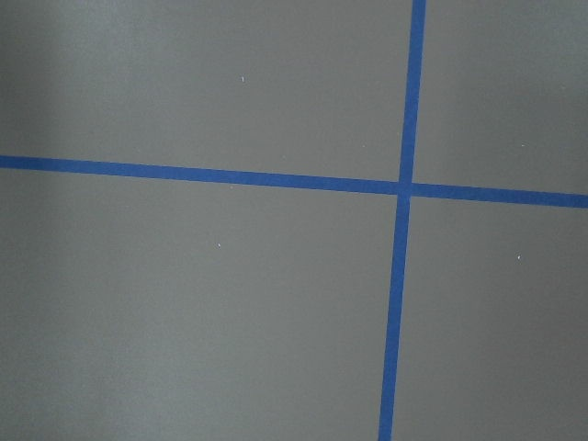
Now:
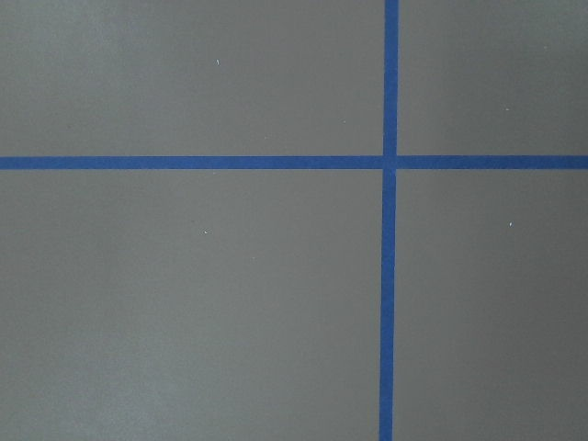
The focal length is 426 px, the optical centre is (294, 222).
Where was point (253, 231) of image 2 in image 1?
[266, 246]
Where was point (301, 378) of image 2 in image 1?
[304, 394]
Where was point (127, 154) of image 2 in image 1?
[146, 163]
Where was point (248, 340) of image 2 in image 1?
[254, 353]
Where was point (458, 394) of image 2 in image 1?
[457, 420]
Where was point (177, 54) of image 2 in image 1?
[203, 68]
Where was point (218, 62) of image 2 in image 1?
[243, 79]
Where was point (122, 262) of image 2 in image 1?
[134, 268]
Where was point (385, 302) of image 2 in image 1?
[391, 325]
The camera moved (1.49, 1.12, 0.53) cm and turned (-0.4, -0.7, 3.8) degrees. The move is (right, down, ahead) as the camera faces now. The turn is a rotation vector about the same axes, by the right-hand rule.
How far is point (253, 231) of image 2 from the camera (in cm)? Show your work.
Match in image 1: (266, 246)
Lens distortion: small
With the camera's turn undone = (266, 246) rotated by (0.4, 0.7, -3.8) degrees = (273, 245)
Disparity in x = 273 − 253 = 20 px
Pixels from centre = 273 − 294 = -21 px
Depth = (focal length × move right − pixels from centre × move ahead) ÷ disparity = (426 × 1.49 − (-21) × 0.53) ÷ 20 = (634.74 − (-11.13)) ÷ 20 = 645.87 ÷ 20 = 32.3 cm
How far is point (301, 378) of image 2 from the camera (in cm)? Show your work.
Match in image 1: (304, 394)
Lens distortion: small
With the camera's turn undone = (304, 394) rotated by (0.4, 0.7, -3.8) degrees = (320, 389)
Disparity in x = 320 − 301 = 19 px
Pixels from centre = 320 − 294 = 26 px
Depth = (focal length × move right − pixels from centre × move ahead) ÷ disparity = (426 × 1.49 − 26 × 0.53) ÷ 19 = (634.74 − 13.78) ÷ 19 = 620.96 ÷ 19 = 32.7 cm
